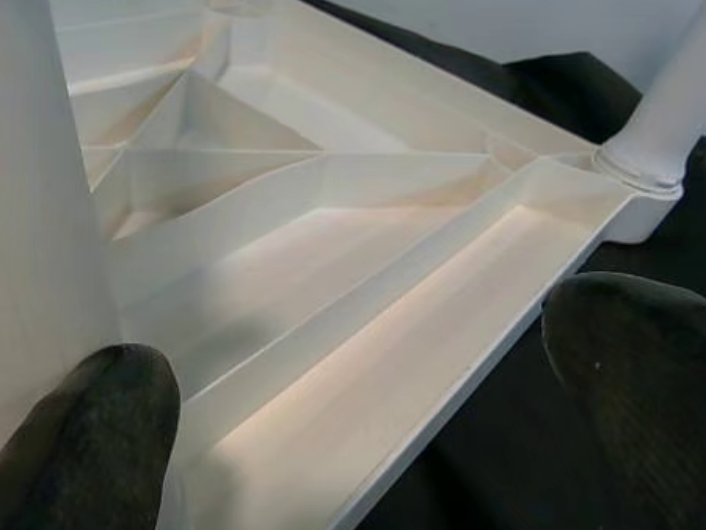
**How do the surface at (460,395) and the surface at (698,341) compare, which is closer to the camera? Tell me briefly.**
Looks like the surface at (698,341).

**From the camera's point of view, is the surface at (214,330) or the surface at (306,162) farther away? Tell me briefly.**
The surface at (306,162), it's more distant.

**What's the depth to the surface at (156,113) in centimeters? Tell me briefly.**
The depth is 29.8cm.

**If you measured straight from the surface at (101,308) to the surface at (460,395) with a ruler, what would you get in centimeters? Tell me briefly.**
That's roughly 15.4cm.

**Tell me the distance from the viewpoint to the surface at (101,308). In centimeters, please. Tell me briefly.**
It's about 8.8cm away.

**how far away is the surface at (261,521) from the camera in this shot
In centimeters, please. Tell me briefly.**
Estimated at 16.0cm.

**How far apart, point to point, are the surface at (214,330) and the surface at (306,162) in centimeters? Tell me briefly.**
Roughly 9.8cm.

